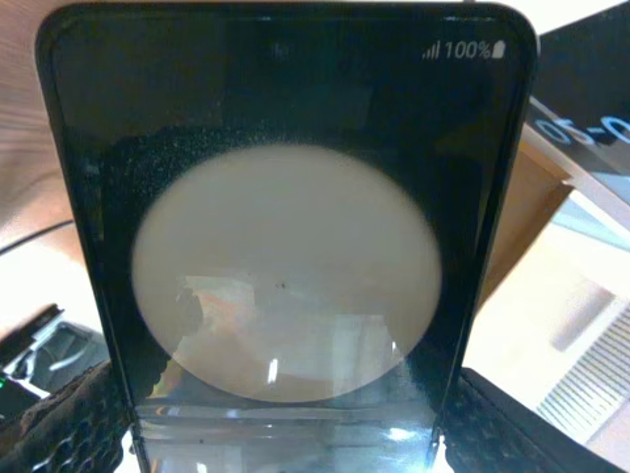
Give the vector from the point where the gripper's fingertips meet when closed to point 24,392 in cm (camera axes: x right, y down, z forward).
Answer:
(-35.7, 16.0, 41.3)

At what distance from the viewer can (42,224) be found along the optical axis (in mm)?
424

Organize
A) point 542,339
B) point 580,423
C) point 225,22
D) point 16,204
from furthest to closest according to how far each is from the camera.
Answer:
point 542,339, point 580,423, point 16,204, point 225,22

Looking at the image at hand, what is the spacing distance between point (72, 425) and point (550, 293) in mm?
2720

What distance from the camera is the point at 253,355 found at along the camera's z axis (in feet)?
0.279

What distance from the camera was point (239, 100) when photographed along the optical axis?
6.5 centimetres

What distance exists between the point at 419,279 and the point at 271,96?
0.042 m

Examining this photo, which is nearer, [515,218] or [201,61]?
[201,61]

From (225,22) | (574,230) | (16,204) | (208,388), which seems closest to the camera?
(225,22)

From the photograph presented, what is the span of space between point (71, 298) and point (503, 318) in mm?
2311

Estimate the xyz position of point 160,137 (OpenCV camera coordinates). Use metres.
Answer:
(-0.024, -0.016, 0.066)

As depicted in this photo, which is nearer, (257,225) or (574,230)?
(257,225)

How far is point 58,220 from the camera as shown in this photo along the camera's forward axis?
1.504 ft

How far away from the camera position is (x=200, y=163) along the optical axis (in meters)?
0.068

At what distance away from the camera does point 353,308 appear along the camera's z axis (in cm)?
8.2

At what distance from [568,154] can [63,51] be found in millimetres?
1209

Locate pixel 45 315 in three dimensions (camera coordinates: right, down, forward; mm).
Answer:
(-416, 122, 632)

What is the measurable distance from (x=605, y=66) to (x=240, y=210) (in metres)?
0.744

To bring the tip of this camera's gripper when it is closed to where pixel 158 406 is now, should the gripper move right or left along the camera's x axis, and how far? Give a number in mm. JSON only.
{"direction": "left", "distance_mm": 28}

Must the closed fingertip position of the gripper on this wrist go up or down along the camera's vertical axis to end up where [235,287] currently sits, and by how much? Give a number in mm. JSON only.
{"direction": "up", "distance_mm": 25}

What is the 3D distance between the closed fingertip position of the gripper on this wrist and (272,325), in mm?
21

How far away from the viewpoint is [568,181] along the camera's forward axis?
1.054 meters

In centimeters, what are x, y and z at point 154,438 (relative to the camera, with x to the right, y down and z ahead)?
(-3.6, 4.6, 9.4)

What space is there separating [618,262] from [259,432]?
1.859 m

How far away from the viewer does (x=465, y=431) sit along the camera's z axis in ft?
0.291

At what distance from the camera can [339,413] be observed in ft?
0.305

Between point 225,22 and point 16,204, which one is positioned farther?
point 16,204
